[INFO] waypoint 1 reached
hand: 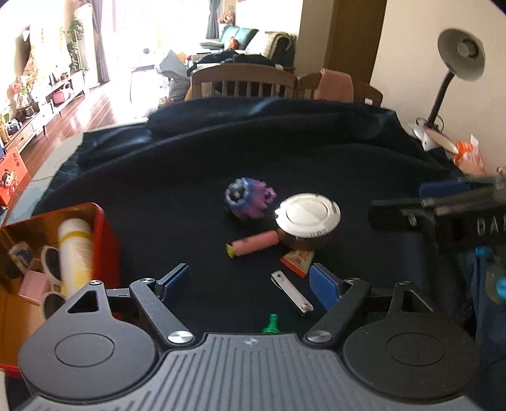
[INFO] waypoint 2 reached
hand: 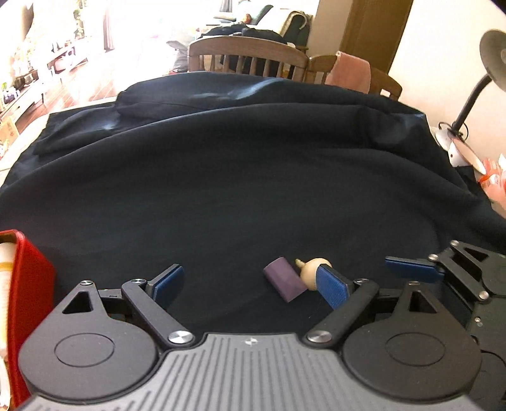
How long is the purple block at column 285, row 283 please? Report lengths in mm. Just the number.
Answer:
38
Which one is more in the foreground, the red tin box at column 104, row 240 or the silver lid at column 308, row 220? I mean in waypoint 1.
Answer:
red tin box
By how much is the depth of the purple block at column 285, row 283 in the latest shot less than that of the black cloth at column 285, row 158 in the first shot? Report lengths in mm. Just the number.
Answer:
203
